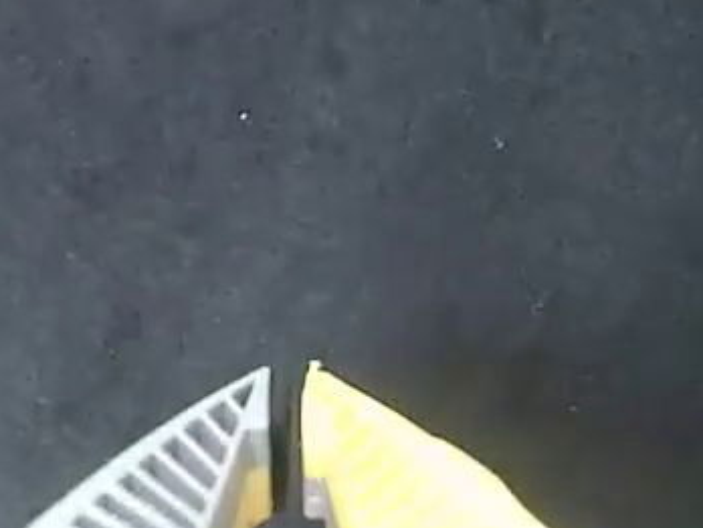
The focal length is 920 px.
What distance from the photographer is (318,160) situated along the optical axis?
0.161 meters

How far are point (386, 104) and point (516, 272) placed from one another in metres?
0.037

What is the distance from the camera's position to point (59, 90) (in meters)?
0.162

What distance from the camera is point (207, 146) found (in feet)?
0.529

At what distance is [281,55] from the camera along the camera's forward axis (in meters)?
0.162

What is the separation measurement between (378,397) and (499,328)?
0.94 inches

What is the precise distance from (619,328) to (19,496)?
0.353ft

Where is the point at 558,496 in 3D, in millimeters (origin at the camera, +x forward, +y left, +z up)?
(157, -35, -39)

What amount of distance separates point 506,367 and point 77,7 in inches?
3.88

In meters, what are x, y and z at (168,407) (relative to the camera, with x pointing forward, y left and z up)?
(0.160, 0.032, -0.025)

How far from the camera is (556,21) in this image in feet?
0.528

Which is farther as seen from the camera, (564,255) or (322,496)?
(564,255)

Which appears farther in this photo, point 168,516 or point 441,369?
point 441,369

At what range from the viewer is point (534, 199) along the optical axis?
160mm

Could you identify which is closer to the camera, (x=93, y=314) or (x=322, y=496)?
(x=322, y=496)

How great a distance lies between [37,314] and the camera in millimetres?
161

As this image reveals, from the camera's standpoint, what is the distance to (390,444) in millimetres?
114

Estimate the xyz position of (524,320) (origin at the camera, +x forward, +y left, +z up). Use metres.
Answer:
(0.159, -0.030, -0.010)

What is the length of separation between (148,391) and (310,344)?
2.9 cm

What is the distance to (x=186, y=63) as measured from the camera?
0.162 meters

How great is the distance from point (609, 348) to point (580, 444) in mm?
17
